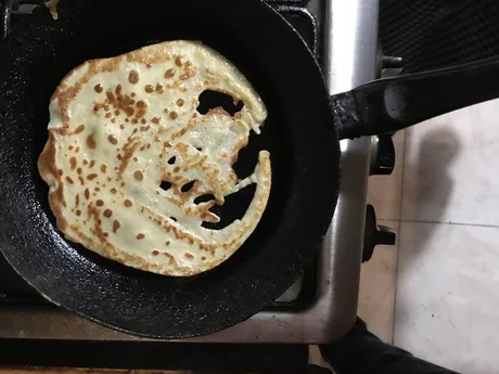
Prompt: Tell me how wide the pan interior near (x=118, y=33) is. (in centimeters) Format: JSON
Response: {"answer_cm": 27.8}

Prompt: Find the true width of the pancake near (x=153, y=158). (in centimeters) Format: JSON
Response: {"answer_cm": 17.2}

